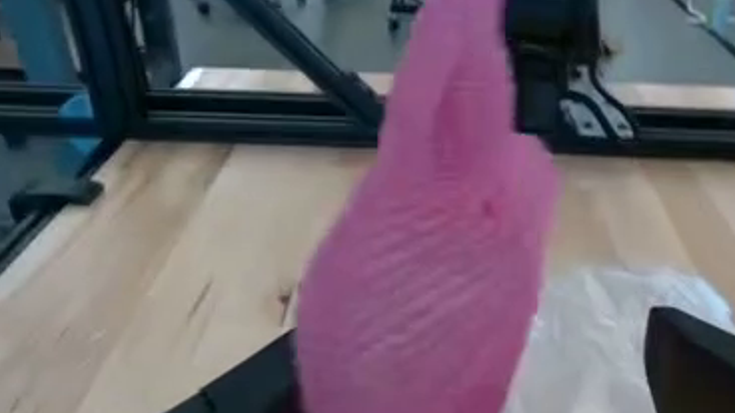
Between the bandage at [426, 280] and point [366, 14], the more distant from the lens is point [366, 14].
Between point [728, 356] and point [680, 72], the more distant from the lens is point [680, 72].
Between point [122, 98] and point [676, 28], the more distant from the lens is point [676, 28].
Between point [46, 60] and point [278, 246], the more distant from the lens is point [46, 60].
